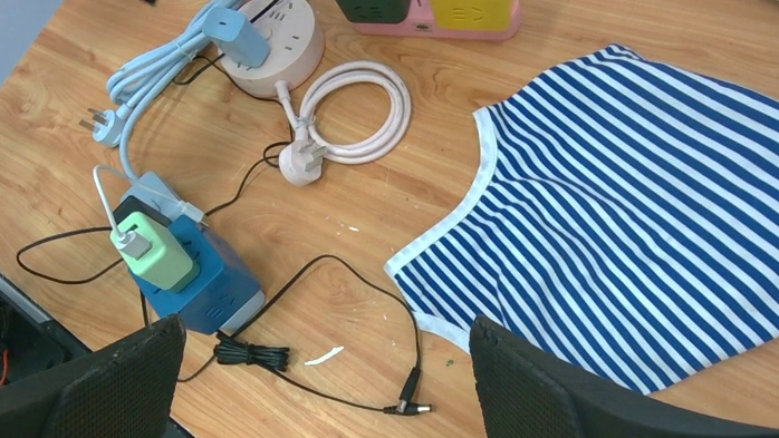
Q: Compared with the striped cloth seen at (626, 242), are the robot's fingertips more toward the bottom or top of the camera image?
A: bottom
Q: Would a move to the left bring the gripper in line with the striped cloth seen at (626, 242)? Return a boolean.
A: false
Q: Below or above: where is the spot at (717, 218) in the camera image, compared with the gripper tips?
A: above
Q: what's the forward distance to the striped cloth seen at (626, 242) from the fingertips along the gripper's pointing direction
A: 5.4 inches
